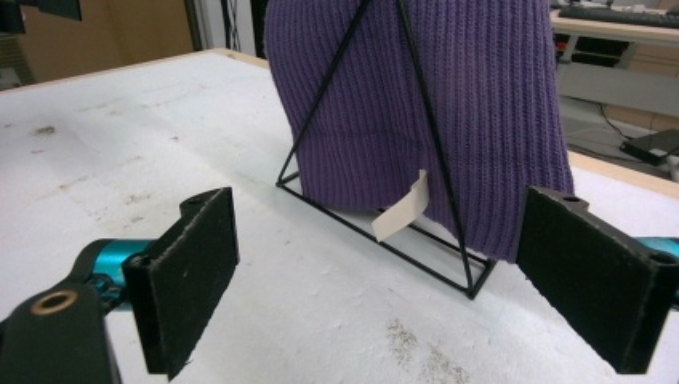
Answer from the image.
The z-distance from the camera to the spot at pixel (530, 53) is 0.175 m.
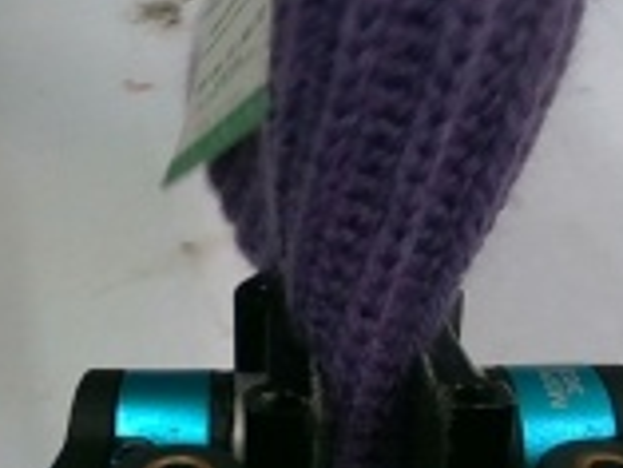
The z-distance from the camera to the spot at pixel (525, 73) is 0.081 m.
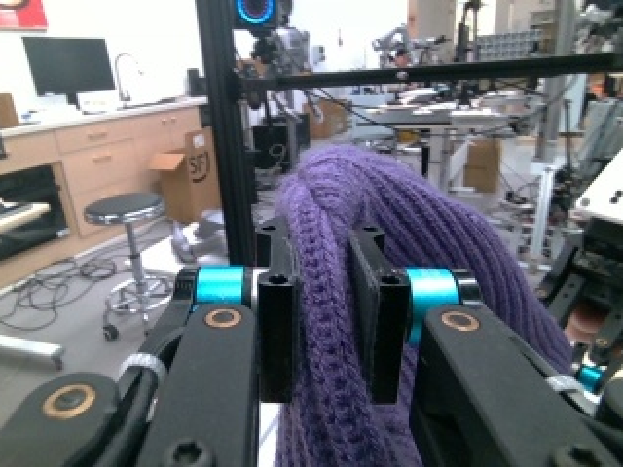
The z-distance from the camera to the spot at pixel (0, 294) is 2.093 m.
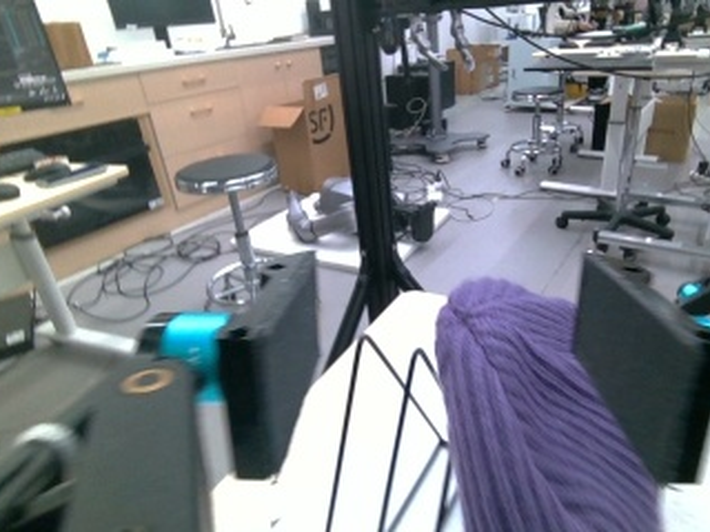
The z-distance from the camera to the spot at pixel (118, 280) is 2.171 m.
